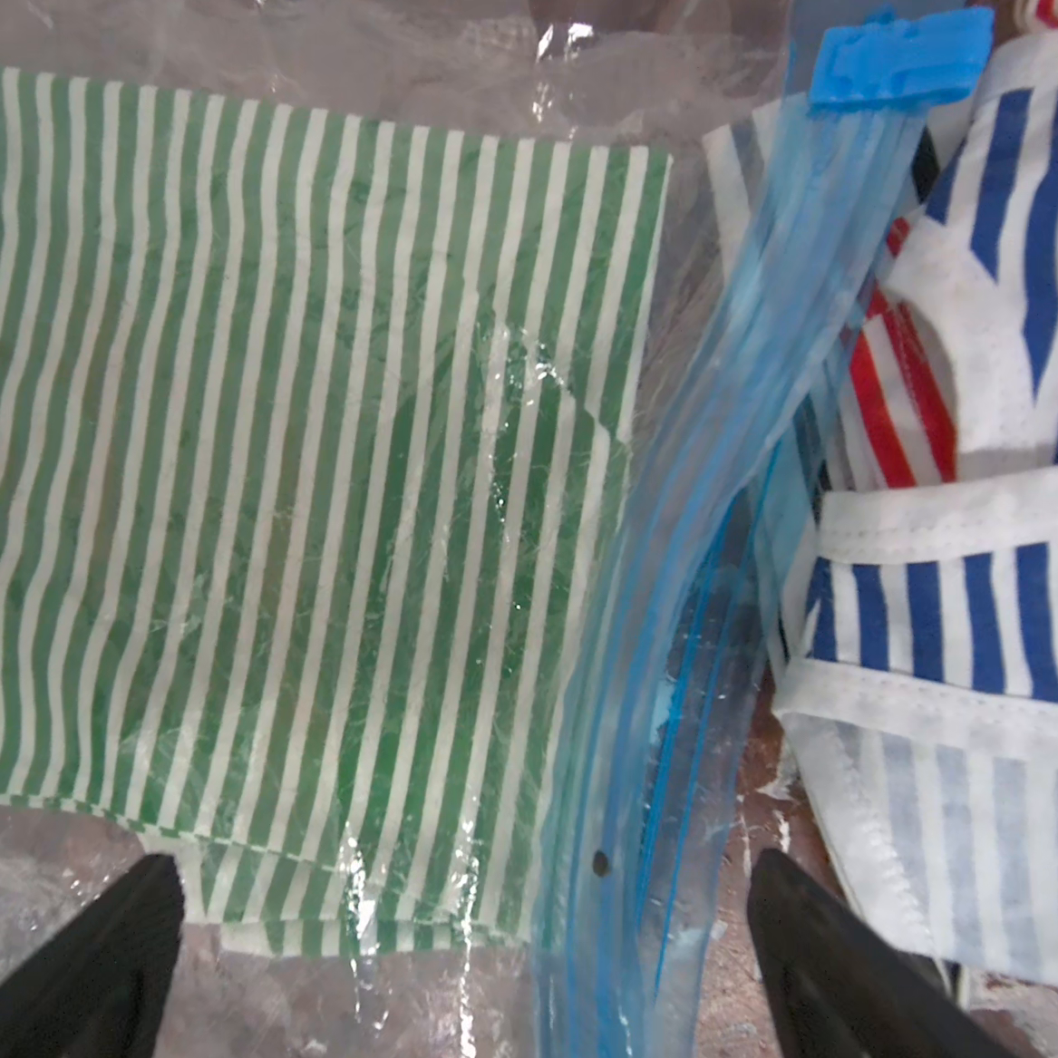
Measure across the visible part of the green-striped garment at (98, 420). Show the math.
Real size ≈ 19.1 cm
Opposite edges: (49, 807), (141, 86)
Size in pixels = √((141 - 49)² + (807 - 86)²) = 727 px
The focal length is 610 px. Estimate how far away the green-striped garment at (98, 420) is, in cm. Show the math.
Depth = focal length × real size / size in pixels = 610 × 19.1 / 727 = 16.0 cm
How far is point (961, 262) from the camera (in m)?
0.117
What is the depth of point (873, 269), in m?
0.133
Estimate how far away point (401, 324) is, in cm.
16.9
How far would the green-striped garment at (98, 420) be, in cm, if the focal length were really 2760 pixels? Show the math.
Depth = focal length × real size / size in pixels = 2760 × 19.1 / 727 = 72.5 cm
